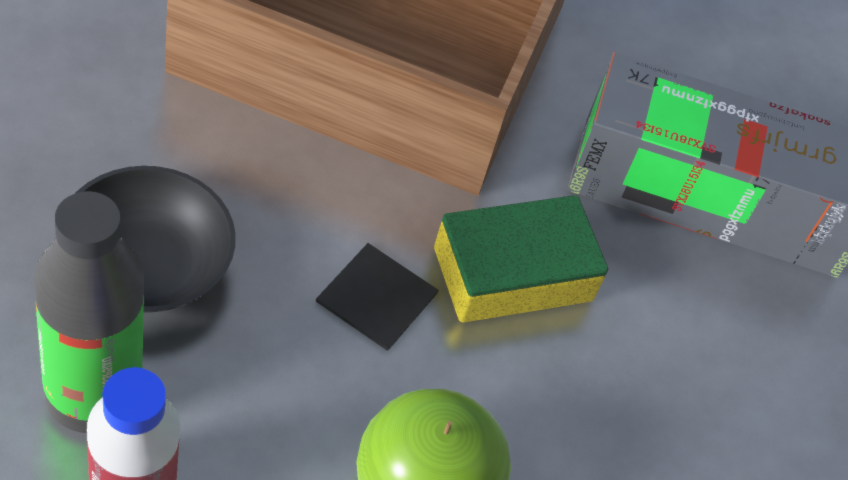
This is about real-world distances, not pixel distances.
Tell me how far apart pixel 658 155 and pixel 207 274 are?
0.286 m

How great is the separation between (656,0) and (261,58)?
32.0 cm

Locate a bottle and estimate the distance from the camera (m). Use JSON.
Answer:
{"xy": [133, 430], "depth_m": 0.719}

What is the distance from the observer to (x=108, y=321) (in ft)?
2.402

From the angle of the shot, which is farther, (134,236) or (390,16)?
(390,16)

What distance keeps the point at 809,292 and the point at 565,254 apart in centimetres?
17.5

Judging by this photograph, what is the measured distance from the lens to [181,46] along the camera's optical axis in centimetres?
95.1

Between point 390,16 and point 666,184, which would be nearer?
point 666,184

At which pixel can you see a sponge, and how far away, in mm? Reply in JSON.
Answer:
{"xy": [519, 258], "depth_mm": 893}

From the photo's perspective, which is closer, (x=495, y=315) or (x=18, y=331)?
(x=18, y=331)

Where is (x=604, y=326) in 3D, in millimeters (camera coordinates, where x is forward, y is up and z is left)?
(919, -53, -111)

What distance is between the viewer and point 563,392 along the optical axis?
887 millimetres

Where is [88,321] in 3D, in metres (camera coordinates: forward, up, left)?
(0.727, -0.040, 0.163)

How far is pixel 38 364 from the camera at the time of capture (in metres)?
0.840

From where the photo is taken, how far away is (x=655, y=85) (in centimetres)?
94.5

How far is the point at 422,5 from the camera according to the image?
1.045 metres

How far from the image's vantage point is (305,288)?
899 millimetres

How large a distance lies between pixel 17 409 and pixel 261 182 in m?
0.212

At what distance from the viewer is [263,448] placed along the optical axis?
83.3cm
